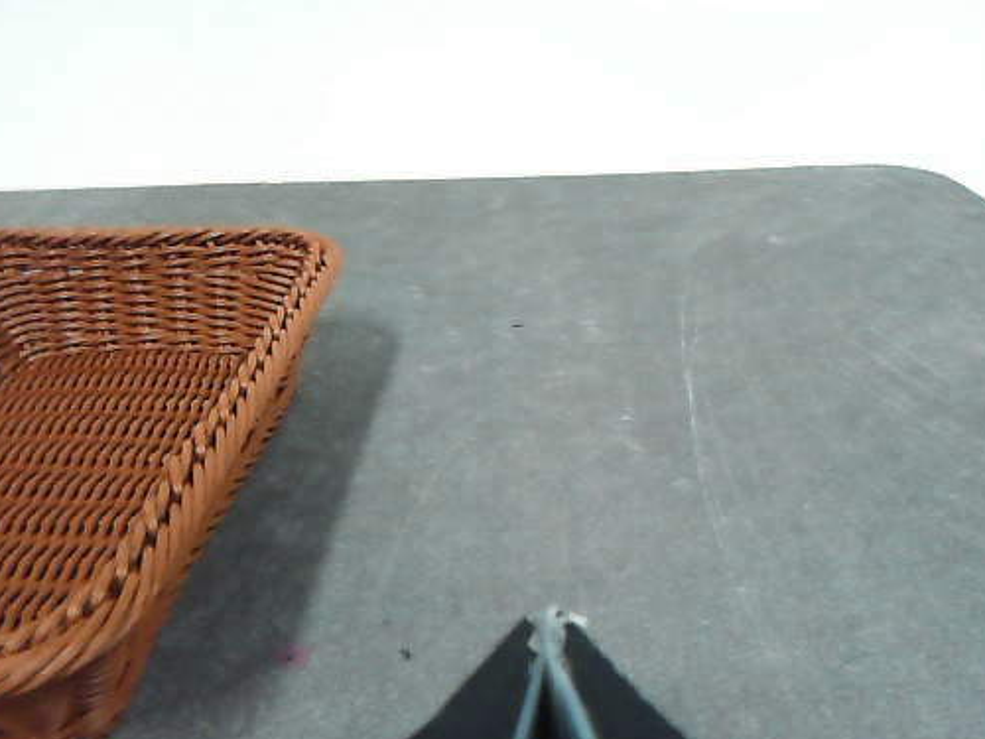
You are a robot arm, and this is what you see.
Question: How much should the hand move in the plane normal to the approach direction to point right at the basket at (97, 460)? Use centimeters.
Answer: left 18.3, then down 5.5

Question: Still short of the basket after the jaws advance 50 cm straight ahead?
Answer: No.

